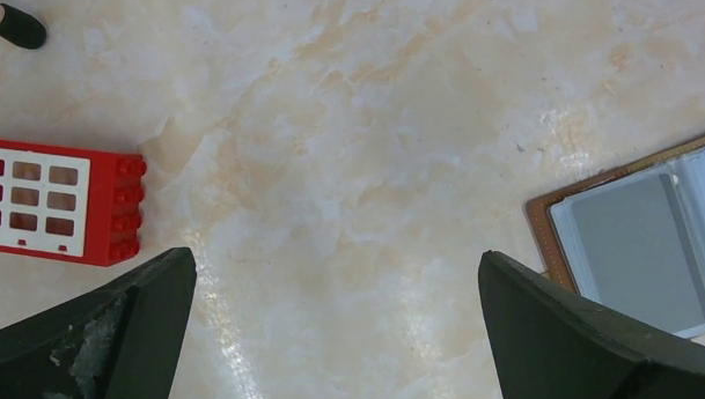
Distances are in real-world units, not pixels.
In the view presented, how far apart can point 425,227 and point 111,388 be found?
0.711 ft

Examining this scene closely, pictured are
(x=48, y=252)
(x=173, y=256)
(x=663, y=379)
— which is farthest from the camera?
(x=48, y=252)

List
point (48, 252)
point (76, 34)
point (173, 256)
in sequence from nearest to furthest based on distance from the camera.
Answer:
point (173, 256) < point (48, 252) < point (76, 34)

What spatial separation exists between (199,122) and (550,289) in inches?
9.35

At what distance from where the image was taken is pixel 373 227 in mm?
293

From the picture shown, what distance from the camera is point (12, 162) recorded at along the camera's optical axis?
269 mm

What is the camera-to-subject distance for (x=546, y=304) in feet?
0.34

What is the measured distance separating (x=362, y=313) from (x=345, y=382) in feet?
0.14

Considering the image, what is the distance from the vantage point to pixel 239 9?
29.0 centimetres

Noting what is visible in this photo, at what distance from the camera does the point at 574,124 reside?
284 mm

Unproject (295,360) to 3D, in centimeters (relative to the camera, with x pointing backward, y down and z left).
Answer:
(-30.1, 9.7, 3.5)

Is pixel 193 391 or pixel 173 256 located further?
pixel 193 391

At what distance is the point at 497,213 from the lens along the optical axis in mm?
289

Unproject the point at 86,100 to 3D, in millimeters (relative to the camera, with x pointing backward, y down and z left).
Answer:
(-298, -61, 163)

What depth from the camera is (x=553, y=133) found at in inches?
11.20

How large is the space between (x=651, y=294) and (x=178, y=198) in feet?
0.90

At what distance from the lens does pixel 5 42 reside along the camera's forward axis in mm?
299

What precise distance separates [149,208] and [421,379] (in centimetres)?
19.3

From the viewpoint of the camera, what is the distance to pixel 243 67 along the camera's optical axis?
11.49 inches

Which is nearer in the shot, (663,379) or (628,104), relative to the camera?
(663,379)

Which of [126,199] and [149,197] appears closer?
[126,199]

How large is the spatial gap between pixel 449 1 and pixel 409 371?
0.21 meters

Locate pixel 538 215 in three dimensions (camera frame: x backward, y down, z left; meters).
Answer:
(-0.284, 0.009, -0.104)
